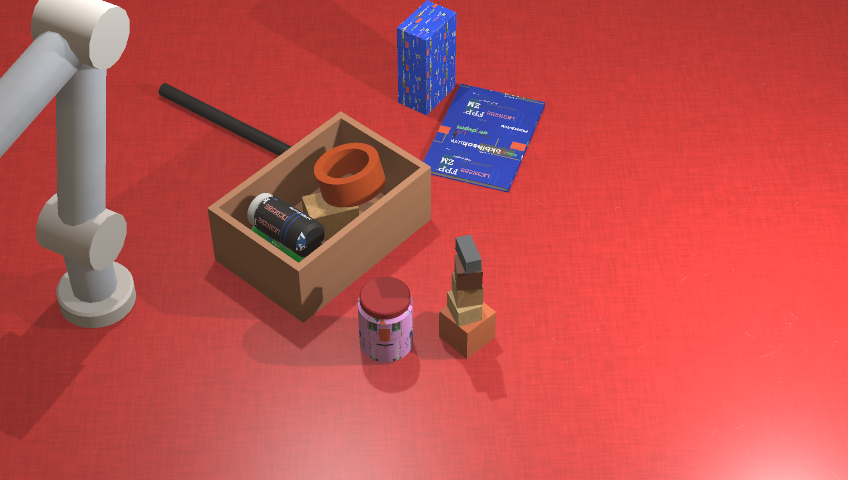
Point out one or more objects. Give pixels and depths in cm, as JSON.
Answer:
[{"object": "jar", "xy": [385, 319], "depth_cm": 227.9}, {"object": "block", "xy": [467, 333], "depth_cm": 231.4}]

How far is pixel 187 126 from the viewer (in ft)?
8.91

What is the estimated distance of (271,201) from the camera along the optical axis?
95.49 inches

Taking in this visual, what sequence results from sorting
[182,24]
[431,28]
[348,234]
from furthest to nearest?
[182,24] > [431,28] > [348,234]

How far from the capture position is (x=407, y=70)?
2688mm

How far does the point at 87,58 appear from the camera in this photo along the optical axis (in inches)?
82.65

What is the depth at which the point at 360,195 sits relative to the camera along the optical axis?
2.46 meters

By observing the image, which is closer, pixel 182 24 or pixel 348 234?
pixel 348 234

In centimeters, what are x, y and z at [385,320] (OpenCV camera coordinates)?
(-5.7, 11.9, 228.2)

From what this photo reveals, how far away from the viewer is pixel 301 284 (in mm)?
2346

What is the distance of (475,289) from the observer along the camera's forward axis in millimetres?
2278

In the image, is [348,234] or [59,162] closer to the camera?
[59,162]

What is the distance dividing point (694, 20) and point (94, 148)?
1.24m

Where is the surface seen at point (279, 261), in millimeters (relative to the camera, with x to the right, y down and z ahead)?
(-219, 33, 2346)

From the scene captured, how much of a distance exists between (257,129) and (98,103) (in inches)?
20.66

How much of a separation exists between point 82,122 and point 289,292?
41.9 cm

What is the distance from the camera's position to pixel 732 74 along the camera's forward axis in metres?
2.81

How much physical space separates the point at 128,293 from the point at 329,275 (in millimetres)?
314
